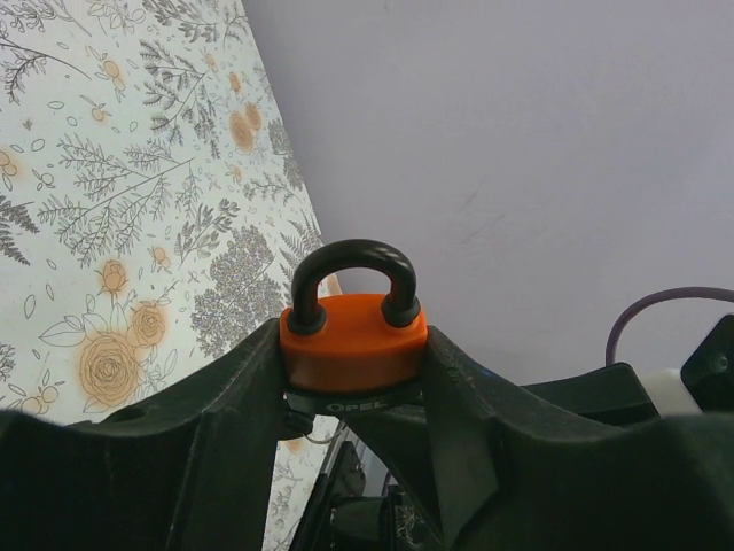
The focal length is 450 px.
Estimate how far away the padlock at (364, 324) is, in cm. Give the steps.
True size ≈ 4.1 cm
Opposite edges: (280, 336), (424, 317)
Size in pixels = √((424 - 280)² + (336 - 317)²) = 145 px
Depth = focal length × true size / size in pixels = 450 × 4.1 / 145 = 12.7 cm
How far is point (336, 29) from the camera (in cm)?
53.8
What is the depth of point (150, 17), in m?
0.35
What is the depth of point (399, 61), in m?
0.54
